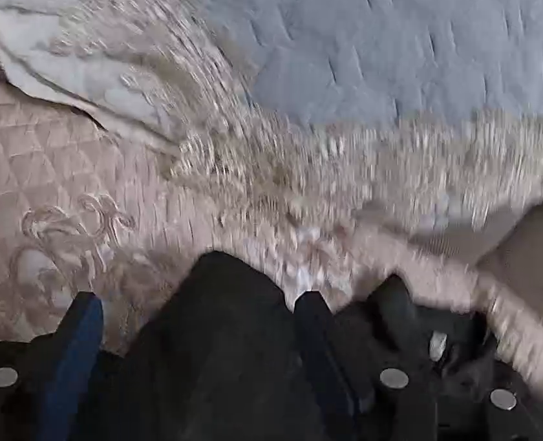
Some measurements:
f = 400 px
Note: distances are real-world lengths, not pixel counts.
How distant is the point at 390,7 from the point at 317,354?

249 mm.

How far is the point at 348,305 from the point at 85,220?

206 mm.

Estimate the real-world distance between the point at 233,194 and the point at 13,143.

169 mm.

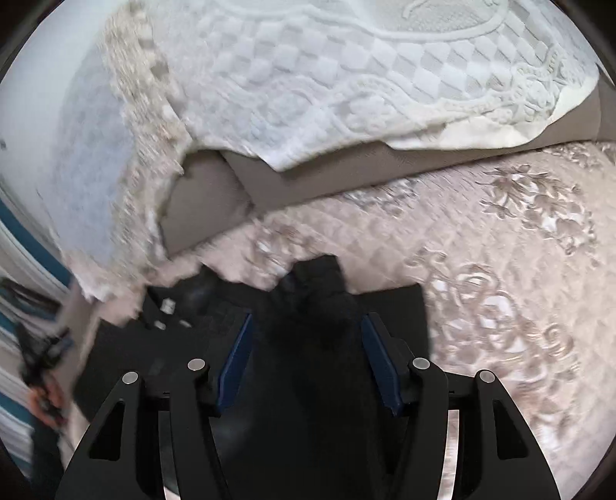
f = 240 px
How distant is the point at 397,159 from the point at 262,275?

217 mm.

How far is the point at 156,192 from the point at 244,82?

217 mm.

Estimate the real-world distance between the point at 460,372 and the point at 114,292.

727 mm.

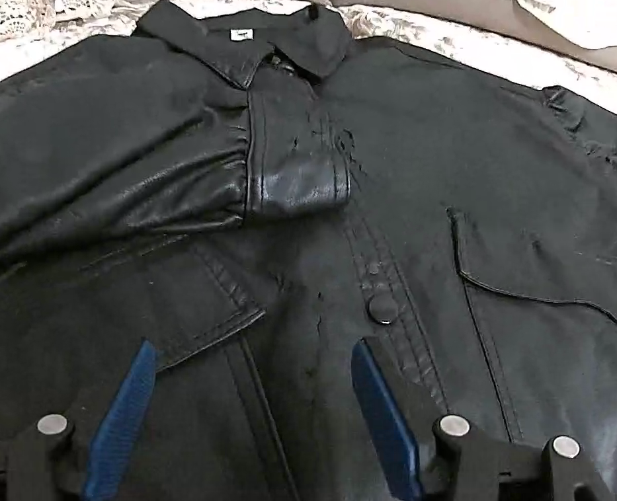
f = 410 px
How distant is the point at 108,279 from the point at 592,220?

345 mm.

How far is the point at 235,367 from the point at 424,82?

289 mm.

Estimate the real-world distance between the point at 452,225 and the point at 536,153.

143 mm.

